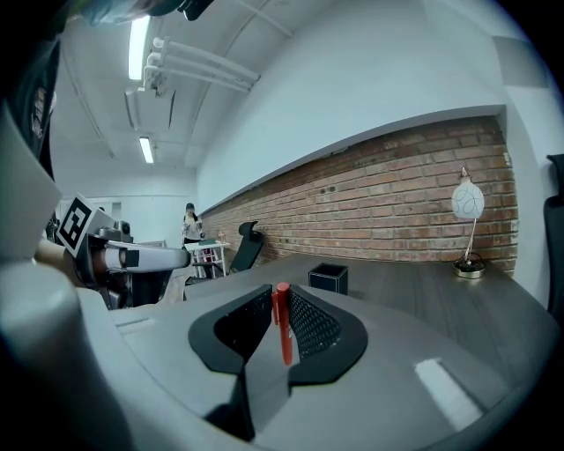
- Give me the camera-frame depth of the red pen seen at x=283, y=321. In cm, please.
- ~9.2 centimeters.
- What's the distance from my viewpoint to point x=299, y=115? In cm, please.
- ~78.2 centimeters.
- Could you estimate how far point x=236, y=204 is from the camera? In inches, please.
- ~72.4 inches.
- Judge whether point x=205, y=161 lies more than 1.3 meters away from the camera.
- Yes.
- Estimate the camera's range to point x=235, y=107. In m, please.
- ~1.552 meters.
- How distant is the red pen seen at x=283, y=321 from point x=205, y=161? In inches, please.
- ~142.7 inches.
